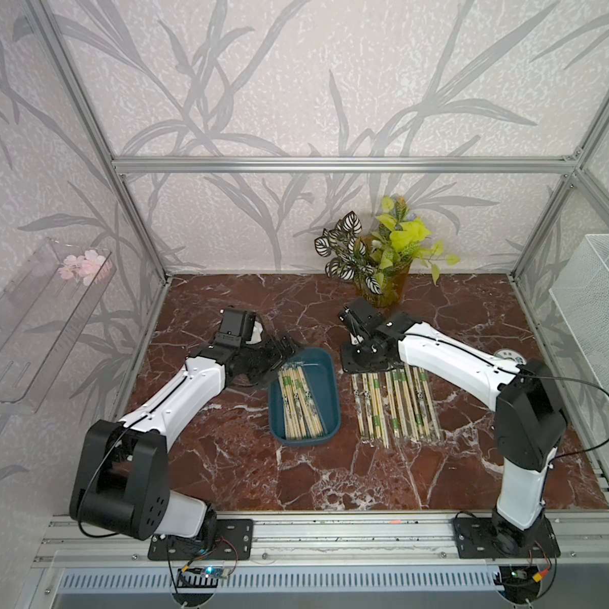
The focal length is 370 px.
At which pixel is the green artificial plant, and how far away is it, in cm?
(396, 239), 97.9 cm
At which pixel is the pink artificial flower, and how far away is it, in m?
(84, 268), 0.777 m
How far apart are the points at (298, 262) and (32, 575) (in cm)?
97.3
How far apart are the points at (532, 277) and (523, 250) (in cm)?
9.2
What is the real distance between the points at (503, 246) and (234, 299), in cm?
87.2
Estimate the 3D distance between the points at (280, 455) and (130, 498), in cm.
46.9
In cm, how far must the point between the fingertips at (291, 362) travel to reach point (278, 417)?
15.0
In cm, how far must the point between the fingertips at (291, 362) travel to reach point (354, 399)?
19.8
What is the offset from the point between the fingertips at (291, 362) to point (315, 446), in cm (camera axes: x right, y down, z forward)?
5.7, 19.8, 0.2
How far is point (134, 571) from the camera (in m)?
0.72
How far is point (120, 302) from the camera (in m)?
1.04
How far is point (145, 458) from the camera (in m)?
0.43
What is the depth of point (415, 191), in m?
1.05
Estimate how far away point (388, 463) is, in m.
0.85
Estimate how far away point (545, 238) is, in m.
1.12
